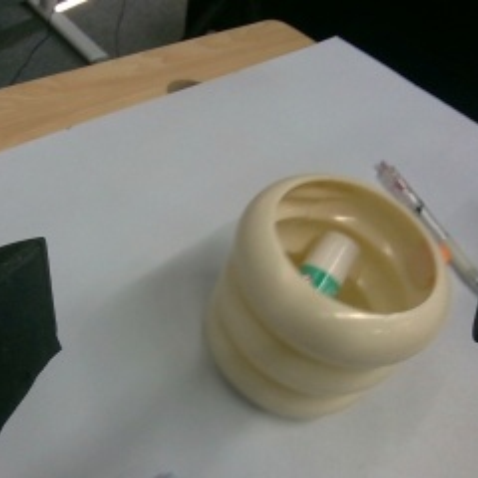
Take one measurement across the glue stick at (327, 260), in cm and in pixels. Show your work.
Real size ≈ 2.2 cm
Opposite edges: (312, 253), (347, 271)
Size in the image = √((347 - 312)² + (271 - 253)²) = 39 px
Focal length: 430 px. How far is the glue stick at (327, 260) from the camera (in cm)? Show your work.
Depth = focal length × real size / size in the image = 430 × 2.2 / 39 = 24.3 cm
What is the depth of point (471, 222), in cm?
38.7
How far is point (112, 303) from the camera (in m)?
0.259
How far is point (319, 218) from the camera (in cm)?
24.4
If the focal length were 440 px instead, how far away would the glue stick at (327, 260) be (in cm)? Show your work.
Depth = focal length × real size / size in the image = 440 × 2.2 / 39 = 24.8 cm
